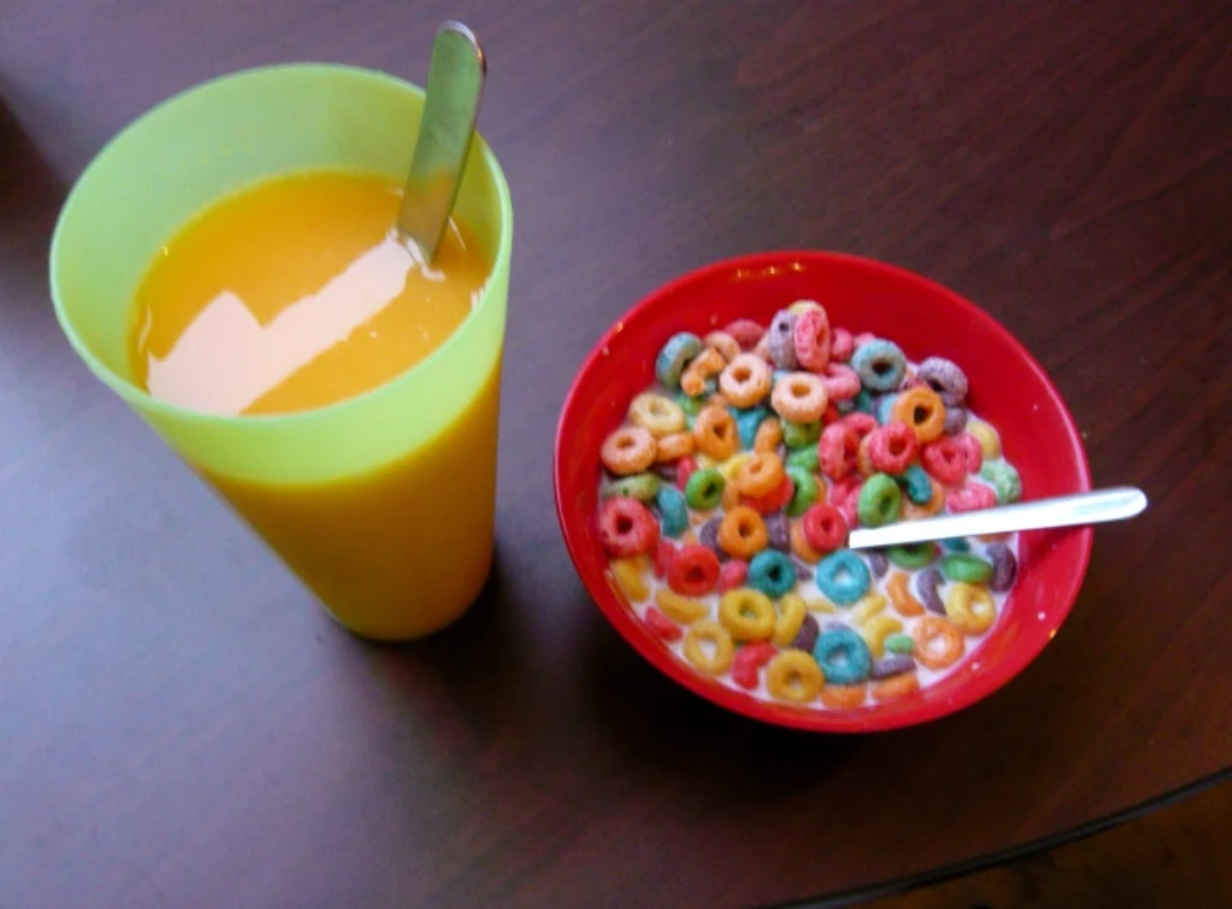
In the real world, how long is the green plastic cup? (Unit: centimeters) Roughly is fine. Just the number. Answer: 14
How far off is the red bowl from whoever took this picture? (Unit: centimeters) Roughly is fine. Just the number. Answer: 48
Can the hand, opened 7.2 centimetres, get around the bowl rim @ (750, 701)? Answer: no
Next, the distance between the red bowl @ (916, 336) and the green plastic cup @ (350, 456). (Unit: centimeters) Roughly is fine. Just the number. Answer: 22
